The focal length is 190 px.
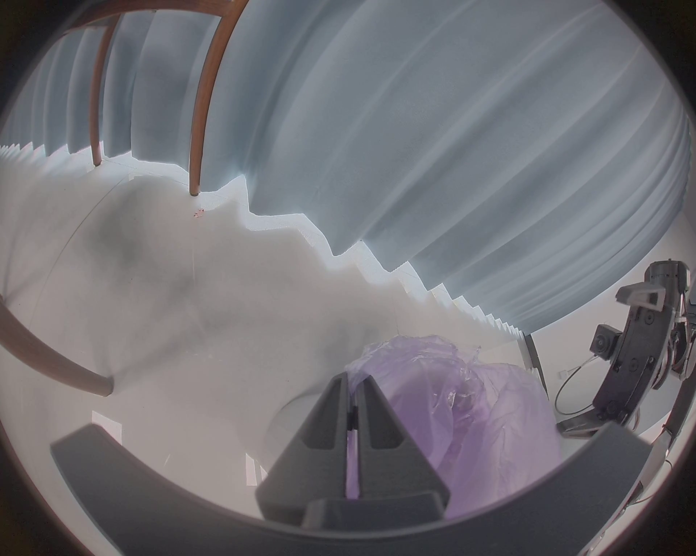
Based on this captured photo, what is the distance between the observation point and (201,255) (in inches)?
11.76

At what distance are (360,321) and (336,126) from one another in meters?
0.414

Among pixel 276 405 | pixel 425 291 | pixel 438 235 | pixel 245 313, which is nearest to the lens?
pixel 276 405

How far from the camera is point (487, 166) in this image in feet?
0.955

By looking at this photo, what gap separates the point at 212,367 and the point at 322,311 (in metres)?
0.233

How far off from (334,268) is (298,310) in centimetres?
15.6

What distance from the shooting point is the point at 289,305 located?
0.357 meters

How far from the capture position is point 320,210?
444 millimetres

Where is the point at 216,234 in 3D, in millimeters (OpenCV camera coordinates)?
(-272, -92, 337)

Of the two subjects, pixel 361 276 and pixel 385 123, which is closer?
pixel 385 123

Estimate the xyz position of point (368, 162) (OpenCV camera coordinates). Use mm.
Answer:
(41, -227, 328)

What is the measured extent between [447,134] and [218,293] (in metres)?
0.464

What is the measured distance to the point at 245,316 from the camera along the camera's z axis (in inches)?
11.75

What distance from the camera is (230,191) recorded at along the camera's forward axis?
0.408 metres

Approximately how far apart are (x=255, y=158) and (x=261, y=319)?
359 mm

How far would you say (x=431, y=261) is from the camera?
582mm

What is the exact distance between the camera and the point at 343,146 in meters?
0.336

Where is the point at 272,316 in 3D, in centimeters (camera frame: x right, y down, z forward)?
(-13.8, 6.9, 32.7)

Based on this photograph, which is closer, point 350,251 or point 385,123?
point 385,123

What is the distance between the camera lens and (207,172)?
305 millimetres

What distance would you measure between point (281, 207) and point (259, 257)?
0.432ft

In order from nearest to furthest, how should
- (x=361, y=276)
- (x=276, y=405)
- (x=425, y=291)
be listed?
(x=276, y=405) → (x=361, y=276) → (x=425, y=291)
